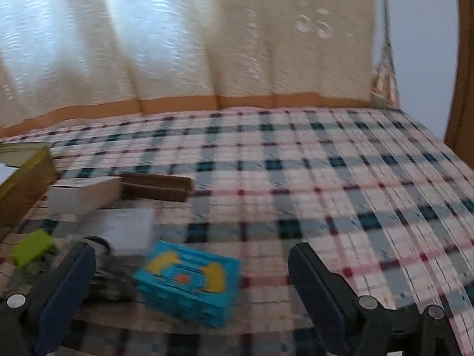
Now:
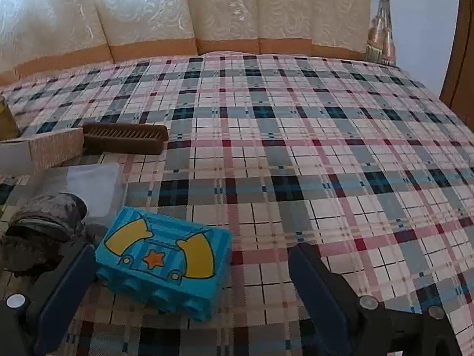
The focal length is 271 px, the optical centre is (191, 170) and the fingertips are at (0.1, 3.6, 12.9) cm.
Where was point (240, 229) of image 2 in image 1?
[249, 261]
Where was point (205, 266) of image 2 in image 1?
[220, 285]
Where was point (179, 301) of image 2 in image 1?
[199, 309]
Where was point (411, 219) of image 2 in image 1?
[396, 250]
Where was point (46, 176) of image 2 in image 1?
[89, 216]
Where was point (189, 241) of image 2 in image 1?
[209, 266]
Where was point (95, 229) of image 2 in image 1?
[135, 258]
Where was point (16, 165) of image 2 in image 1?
[66, 207]
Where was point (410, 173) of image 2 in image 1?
[400, 211]
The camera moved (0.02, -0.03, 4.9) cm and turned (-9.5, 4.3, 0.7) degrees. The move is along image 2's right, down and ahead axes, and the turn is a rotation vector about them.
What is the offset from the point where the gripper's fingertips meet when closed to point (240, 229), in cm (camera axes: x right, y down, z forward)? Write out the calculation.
Same point in image 1: (249, 261)
Lens distortion: too large to triangulate
Estimated depth ≈ 16.6 cm
Right of the camera = (x - centre x) * depth / focal length = (240 - 191) * 16.6 / 271 = 3.0 cm
Down from the camera = (y - centre y) * depth / focal length = (229 - 170) * 16.6 / 271 = 3.6 cm
Offset = (right, down, depth) - fingertips = (3.0, 3.6, 16.6) - (0.1, 3.6, 12.9) = (2.9, 0.0, 3.7) cm
Between the fingers? no
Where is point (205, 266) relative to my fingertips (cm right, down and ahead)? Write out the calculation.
Same point in image 1: (220, 285)
Lens distortion: too large to triangulate
Estimated depth ≈ 11.7 cm
Right of the camera ≈ 0.7 cm
Down from the camera ≈ 4.3 cm
Offset = (right, down, depth) - fingertips = (0.7, 4.3, 11.7) - (0.1, 3.6, 12.9) = (0.6, 0.7, -1.2) cm
Between the fingers? yes
